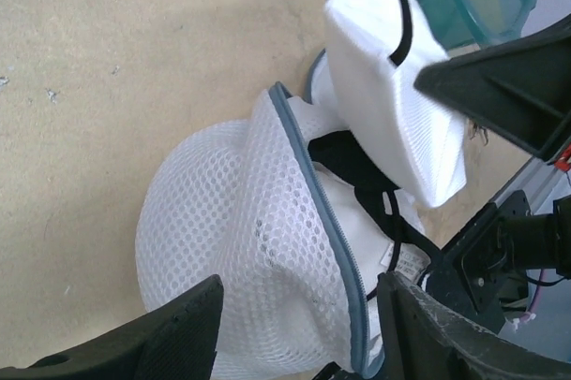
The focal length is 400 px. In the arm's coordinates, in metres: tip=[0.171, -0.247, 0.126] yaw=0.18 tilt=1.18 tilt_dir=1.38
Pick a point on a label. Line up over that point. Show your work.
Label: at (413, 260)
Where the gripper would land: (284, 281)
Offset right in the image ~ 0.118 m
Offset up in the image ~ 0.017 m
Image right, in the arm's axes = (cos(yaw), sin(yaw)) = (cos(0.18), sin(0.18)) = (0.984, 0.179)
Image up, in the arm's axes = (-sin(yaw), cos(yaw)) = (-0.179, 0.984)
Move = offset right * image right + offset up * image up = 0.118 * (0.984, 0.179) + 0.017 * (-0.179, 0.984) = (0.113, 0.038) m
Target = tip + move = (0.171, -0.247) + (0.113, 0.038) = (0.284, -0.209) m
Length of the move = sqrt(0.113**2 + 0.038**2) = 0.119 m
Lined up before the move (within 0.02 m)? 0.119 >= 0.02, so no
